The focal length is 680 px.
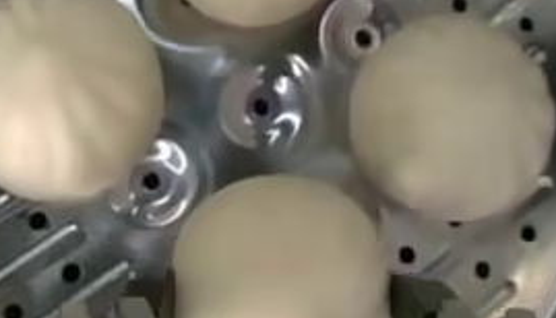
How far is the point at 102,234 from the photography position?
253 mm

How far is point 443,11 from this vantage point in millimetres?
270

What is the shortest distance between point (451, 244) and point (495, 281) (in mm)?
22

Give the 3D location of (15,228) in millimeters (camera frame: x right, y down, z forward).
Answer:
(-98, 26, 249)

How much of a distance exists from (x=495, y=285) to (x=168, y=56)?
15.8cm

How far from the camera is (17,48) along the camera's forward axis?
0.708 feet

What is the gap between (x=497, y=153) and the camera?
234 mm

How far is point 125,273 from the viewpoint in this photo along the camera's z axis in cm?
25.6

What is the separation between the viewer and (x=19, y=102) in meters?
0.215

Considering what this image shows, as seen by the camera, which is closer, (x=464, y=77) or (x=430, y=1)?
(x=464, y=77)

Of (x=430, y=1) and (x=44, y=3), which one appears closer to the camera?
(x=44, y=3)

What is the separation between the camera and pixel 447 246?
0.274 metres

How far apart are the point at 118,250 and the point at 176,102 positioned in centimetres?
6.1

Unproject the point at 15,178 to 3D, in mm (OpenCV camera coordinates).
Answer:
(-88, 7, 224)

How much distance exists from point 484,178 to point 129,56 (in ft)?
0.423

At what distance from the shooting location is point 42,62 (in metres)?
0.216

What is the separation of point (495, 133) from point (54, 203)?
0.161 metres

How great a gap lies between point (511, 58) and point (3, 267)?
0.198m

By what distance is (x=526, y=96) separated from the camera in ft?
0.777

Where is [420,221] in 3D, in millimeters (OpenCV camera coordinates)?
(56, 25, 273)
